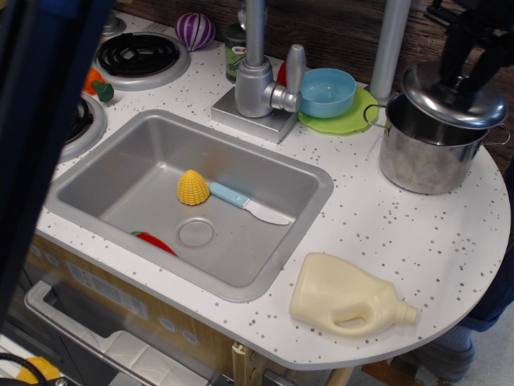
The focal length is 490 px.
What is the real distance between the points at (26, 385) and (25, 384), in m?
0.001
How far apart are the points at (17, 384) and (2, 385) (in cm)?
0.8
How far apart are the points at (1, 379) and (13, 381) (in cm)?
0.7
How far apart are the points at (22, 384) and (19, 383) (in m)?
0.002
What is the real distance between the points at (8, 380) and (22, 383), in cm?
0.8
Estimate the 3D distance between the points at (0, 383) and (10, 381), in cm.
0.5
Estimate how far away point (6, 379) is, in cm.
26.7
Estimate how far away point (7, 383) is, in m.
0.265
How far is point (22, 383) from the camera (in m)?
0.265
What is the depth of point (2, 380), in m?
0.266
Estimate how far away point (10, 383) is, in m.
0.265
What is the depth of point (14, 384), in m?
0.265
